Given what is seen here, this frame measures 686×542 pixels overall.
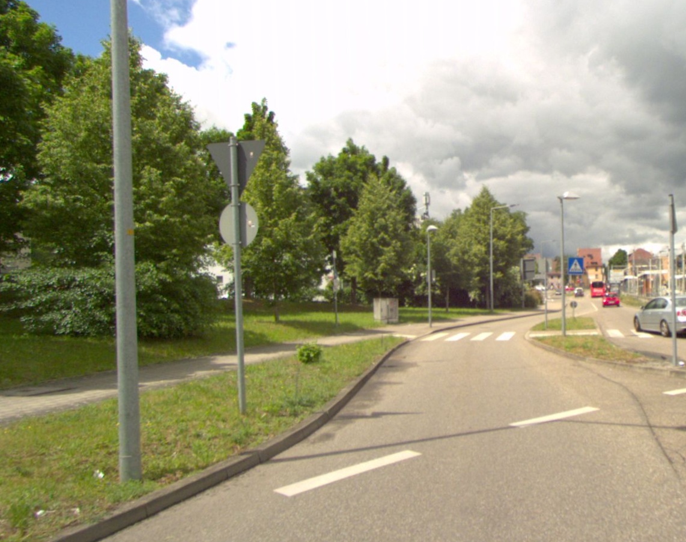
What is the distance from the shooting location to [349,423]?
26.0 feet

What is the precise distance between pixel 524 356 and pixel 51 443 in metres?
10.9

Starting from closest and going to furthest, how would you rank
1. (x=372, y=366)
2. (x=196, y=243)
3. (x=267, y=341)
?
(x=372, y=366) < (x=196, y=243) < (x=267, y=341)

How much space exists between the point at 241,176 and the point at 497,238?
37898 mm

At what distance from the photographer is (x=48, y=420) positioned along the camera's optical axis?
8.01 m

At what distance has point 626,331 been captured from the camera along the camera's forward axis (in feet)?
65.6

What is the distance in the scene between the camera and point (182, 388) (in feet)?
36.6

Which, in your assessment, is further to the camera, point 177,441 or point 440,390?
point 440,390

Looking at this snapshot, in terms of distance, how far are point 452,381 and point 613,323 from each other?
1781 centimetres

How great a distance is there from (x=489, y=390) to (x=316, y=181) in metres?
27.5

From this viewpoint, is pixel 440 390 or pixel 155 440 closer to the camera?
pixel 155 440

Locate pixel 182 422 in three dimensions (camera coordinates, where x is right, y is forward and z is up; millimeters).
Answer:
(-1932, 7740, -1984)

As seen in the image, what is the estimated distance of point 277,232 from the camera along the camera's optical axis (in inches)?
896

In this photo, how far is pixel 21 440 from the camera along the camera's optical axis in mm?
7488

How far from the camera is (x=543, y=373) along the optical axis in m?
11.2

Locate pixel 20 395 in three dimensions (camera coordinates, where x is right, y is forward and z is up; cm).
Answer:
(-522, 1097, -218)

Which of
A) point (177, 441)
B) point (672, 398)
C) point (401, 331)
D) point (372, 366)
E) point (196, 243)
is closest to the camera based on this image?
point (177, 441)

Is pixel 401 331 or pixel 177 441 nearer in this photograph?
pixel 177 441

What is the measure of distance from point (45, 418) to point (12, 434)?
1.22 meters

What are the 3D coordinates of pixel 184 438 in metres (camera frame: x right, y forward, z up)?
(-1.72, 6.94, -1.97)

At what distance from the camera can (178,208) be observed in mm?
16971

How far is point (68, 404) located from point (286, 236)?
13490 millimetres

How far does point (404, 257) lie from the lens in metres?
31.5
